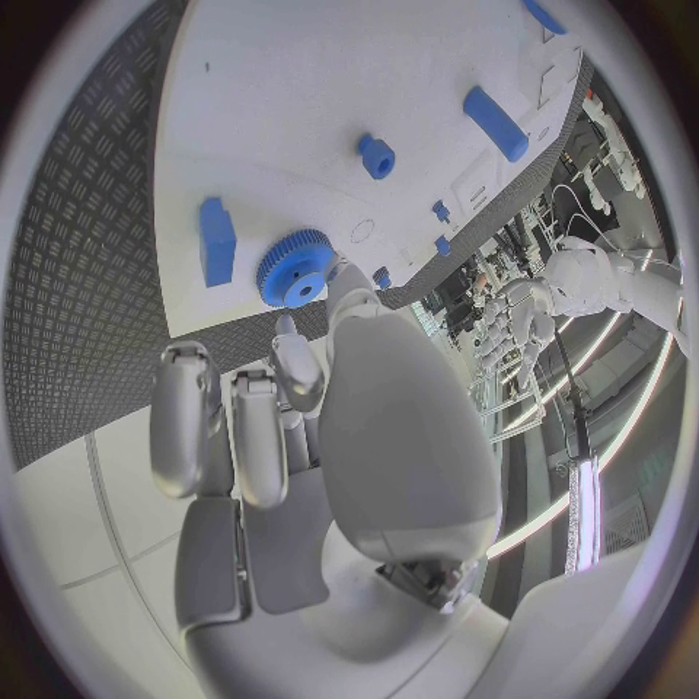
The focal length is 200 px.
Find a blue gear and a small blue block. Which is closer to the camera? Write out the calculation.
Blue gear: pixel (291, 273), depth ≈ 12.2 cm
Small blue block: pixel (217, 233), depth ≈ 6.0 cm
Comparison: 6.0 < 12.2
Closer: small blue block
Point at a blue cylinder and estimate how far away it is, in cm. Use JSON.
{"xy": [377, 159], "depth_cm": 6.6}
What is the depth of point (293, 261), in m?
0.12
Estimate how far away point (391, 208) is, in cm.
14.9
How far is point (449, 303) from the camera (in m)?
1.90
